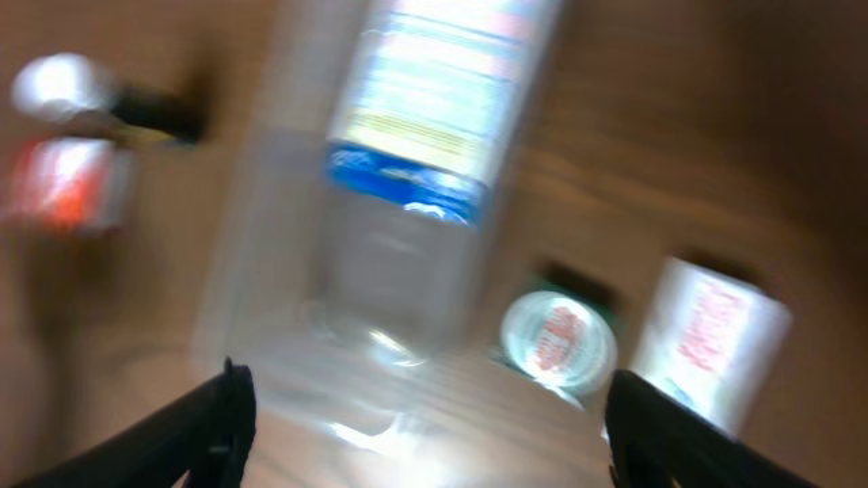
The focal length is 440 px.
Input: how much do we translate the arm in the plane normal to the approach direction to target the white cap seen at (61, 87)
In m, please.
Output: 0.224 m to the left and 0.047 m up should do it.
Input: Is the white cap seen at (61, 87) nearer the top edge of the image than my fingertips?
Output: Yes.
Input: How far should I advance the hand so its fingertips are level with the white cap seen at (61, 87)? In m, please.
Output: It's 0.205 m.
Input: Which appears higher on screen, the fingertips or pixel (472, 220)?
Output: In the image, pixel (472, 220) appears higher than the fingertips.
